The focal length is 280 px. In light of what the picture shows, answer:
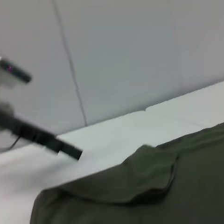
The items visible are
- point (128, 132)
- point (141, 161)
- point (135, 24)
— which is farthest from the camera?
point (135, 24)

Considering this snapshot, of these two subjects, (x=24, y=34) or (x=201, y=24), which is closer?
(x=24, y=34)

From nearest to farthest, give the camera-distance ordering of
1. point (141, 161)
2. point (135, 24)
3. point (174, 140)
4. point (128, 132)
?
point (141, 161) → point (174, 140) → point (128, 132) → point (135, 24)

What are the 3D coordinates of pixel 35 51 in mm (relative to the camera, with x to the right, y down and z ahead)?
(-216, -172, 798)

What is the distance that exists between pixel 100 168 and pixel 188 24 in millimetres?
661

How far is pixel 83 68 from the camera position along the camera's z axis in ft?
2.847

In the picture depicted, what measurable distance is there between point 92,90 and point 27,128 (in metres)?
0.414

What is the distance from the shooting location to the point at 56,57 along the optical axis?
82.6 cm

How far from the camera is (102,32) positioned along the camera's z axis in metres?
0.876

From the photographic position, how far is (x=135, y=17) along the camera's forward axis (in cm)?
91.4

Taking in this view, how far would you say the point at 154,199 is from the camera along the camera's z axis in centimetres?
43.1

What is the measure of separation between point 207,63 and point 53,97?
598mm

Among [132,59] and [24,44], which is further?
[132,59]

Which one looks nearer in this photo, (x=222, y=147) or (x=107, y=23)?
(x=222, y=147)

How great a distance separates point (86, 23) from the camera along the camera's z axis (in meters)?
0.849

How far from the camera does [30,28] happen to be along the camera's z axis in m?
0.783

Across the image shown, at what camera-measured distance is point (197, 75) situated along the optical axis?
1072mm

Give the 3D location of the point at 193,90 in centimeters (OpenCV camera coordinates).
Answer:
(30.4, -8.2, 107.8)

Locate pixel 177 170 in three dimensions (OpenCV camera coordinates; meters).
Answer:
(0.115, 0.103, 0.505)

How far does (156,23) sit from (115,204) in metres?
0.693

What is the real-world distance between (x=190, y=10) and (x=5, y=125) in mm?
781

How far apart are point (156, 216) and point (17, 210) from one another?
0.251 metres

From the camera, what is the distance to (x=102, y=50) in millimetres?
884
